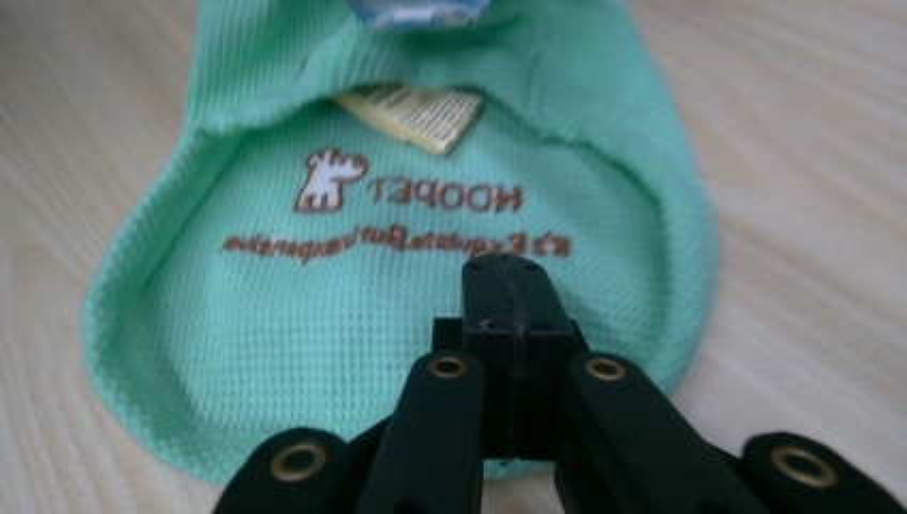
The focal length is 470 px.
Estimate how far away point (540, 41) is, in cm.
15.3
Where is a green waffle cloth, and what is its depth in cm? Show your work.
Pixel: (304, 230)
Opposite edges: (114, 240), (715, 240)
Apparent size = 715 - 114 = 601 px
Physical size ≈ 15.2 cm
Depth = focal length × physical size / apparent size = 470 × 15.2 / 601 = 11.9 cm
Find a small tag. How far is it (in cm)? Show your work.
Pixel: (424, 116)
Opposite edges: (334, 100), (468, 127)
Apparent size = √((468 - 334)² + (127 - 100)²) = 137 px
Physical size ≈ 4.2 cm
Depth = focal length × physical size / apparent size = 470 × 4.2 / 137 = 14.4 cm
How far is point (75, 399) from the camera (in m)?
0.128
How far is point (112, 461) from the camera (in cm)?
11.9
